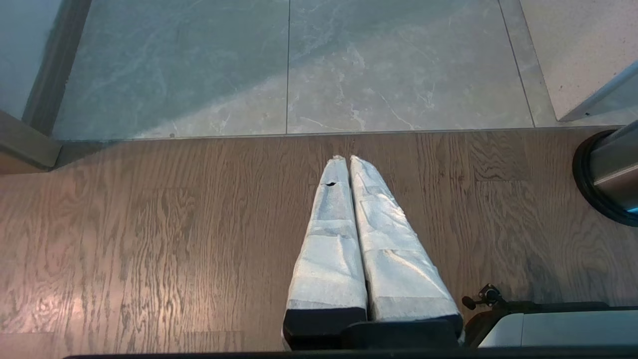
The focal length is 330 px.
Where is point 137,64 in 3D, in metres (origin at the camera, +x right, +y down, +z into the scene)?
(-0.490, -0.330, 0.882)

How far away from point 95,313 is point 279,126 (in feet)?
1.839

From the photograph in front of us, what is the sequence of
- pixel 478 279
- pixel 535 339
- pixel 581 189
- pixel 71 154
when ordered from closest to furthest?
pixel 535 339
pixel 478 279
pixel 581 189
pixel 71 154

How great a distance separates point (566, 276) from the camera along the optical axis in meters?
0.665

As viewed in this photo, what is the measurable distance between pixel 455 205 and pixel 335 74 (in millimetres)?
448

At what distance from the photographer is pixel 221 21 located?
0.933 meters

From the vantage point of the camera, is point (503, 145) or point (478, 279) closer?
point (478, 279)

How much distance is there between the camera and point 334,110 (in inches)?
32.19

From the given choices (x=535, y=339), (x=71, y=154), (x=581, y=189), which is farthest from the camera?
(x=71, y=154)

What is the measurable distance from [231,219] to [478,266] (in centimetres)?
54.1

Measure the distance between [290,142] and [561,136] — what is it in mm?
657

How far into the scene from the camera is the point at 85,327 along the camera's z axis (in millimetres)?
651

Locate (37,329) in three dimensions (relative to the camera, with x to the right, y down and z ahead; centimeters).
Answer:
(-55.9, 29.0, 65.0)

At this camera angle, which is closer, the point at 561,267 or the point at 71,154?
the point at 561,267

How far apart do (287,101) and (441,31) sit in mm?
481

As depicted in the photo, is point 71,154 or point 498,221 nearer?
point 498,221

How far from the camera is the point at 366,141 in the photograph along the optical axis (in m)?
0.785

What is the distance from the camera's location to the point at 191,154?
0.781 meters

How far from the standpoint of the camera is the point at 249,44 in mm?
901

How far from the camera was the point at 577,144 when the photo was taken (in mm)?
768

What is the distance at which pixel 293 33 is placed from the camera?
0.911 m

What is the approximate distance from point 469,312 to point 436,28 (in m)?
0.742

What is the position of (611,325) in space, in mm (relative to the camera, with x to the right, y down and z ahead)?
(379, 181, 414)
